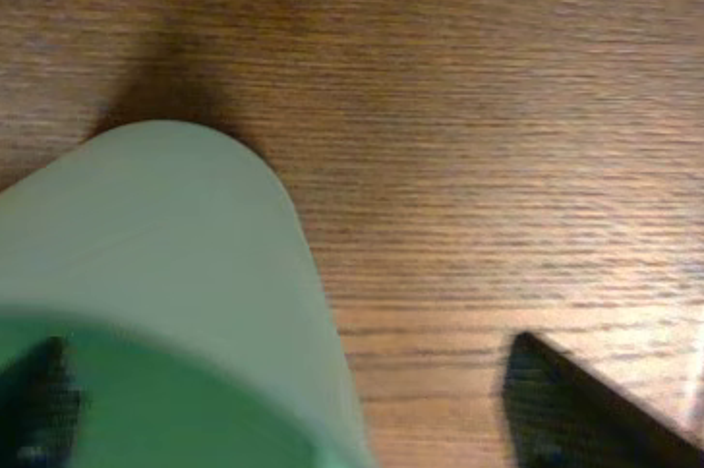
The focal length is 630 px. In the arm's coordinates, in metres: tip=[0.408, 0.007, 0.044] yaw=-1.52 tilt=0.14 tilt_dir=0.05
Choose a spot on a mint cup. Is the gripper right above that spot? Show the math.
Mint cup: pixel (136, 254)
Where the gripper would land: (291, 216)
Gap right in the picture ≈ -0.017 m
Gap up in the picture ≈ 0.029 m (measured parallel to the ground, though from here the point appears below the landing spot)
Picture right, in the arm's axes = (cos(yaw), sin(yaw)) = (cos(-1.52), sin(-1.52)) = (0.051, -0.999)
Picture up, in the arm's axes = (-sin(yaw), cos(yaw)) = (0.999, 0.051)
Move = gap right × picture right + gap up × picture up = -0.017 × (0.051, -0.999) + 0.029 × (0.999, 0.051) = (0.028, 0.018) m
Goal = tip + move = (0.408, 0.007) + (0.028, 0.018) = (0.436, 0.025) m
Distance to move = √(0.028² + 0.018²) = 0.033 m
Lined up (within 0.02 m)? 0.033 ≥ 0.02, so no
